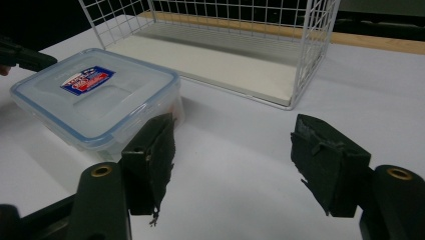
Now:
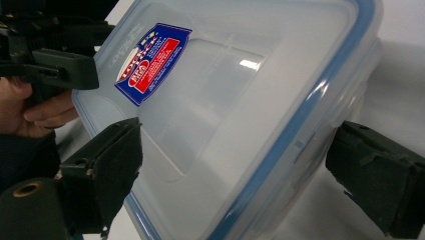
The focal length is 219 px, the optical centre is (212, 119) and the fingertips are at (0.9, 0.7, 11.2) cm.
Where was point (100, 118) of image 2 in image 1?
[41, 100]
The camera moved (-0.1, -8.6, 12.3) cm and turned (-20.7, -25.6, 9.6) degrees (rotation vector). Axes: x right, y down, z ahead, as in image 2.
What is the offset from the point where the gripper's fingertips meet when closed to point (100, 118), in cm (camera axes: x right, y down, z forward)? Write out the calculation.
Match in image 1: (41, 100)
Lens distortion: small
Without the rotation = (41, 100) rotated by (20.7, 25.6, -9.6) degrees = (151, 45)
Parallax in y = 45 - 118 = -73 px
Pixels from centre = 45 - 119 = -74 px
Depth = (focal length × move down - pixels from centre × move ahead) / parallax = (219 × (-8.6) - (-74) × 12.3) / (-73) = (-1883.4 - (-910.2)) / (-73) = -973.2 / (-73) = 13.3 cm
Right of the camera = (x - centre x) × depth / focal length = (100 - 212) × 13.3 / 219 = -6.8 cm
Down from the camera = (y - centre y) × depth / focal length = (118 - 119) × 13.3 / 219 = -0.1 cm
From the fingertips = (right, down, depth) - fingertips = (-6.8, -0.1, 13.3) - (0.9, 0.7, 11.2) = (-7.7, -0.8, 2.1) cm
Between the fingers? no
